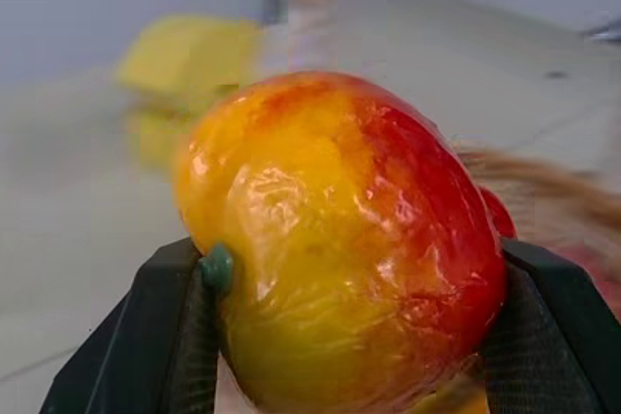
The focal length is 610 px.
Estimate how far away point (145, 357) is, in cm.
6.6
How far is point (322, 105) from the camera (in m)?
0.085
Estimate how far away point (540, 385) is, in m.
0.073
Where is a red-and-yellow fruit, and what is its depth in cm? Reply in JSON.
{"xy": [355, 227], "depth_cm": 7.7}
